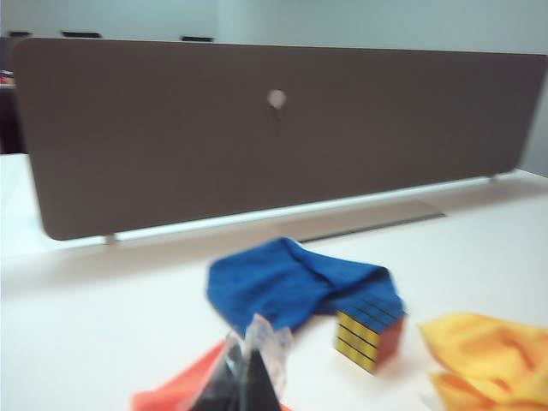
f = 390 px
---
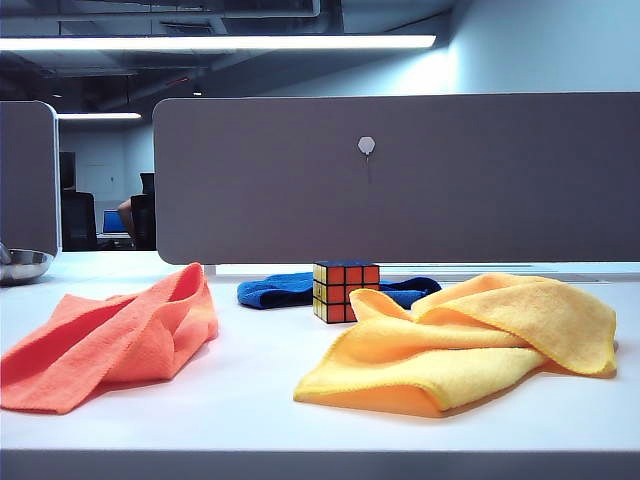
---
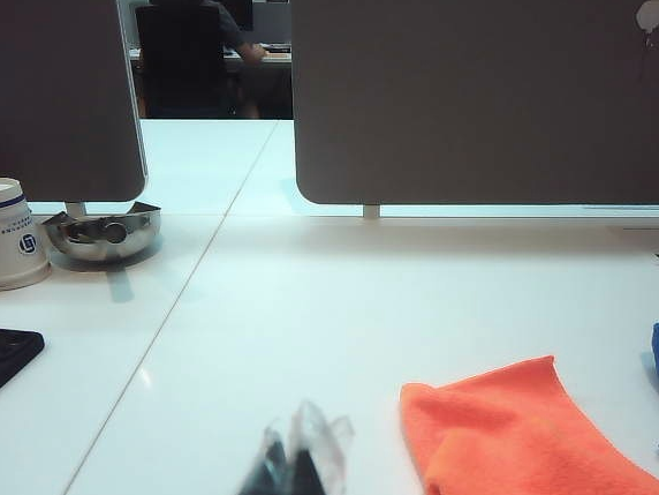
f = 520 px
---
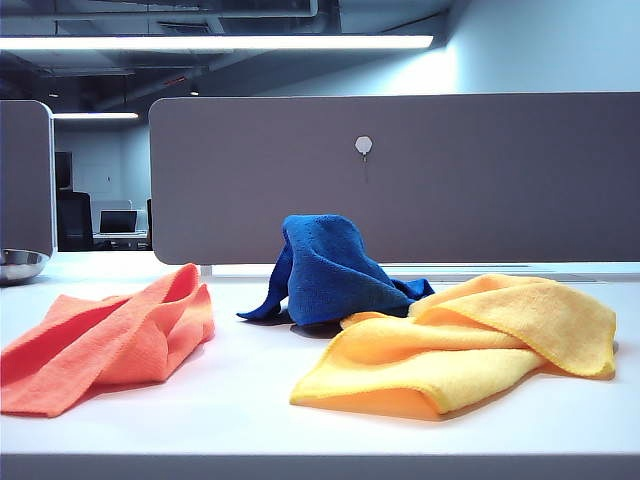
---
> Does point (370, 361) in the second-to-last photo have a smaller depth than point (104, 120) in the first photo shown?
yep
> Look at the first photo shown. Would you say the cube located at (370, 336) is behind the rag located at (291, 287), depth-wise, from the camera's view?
nope
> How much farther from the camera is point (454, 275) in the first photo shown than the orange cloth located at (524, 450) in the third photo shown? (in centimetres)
34.3 centimeters
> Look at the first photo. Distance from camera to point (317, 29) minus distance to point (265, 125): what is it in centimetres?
~155.3 centimeters
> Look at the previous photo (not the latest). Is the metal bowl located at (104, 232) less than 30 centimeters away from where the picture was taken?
nope
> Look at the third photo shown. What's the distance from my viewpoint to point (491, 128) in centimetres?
~65.9 centimeters
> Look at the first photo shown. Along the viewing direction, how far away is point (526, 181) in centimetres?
~114.1 centimeters
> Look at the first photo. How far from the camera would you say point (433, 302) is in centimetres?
~57.3 centimeters
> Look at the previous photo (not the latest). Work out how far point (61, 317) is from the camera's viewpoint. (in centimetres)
~48.5 centimeters
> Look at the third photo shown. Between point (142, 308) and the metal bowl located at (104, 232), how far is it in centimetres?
~11.2 centimeters
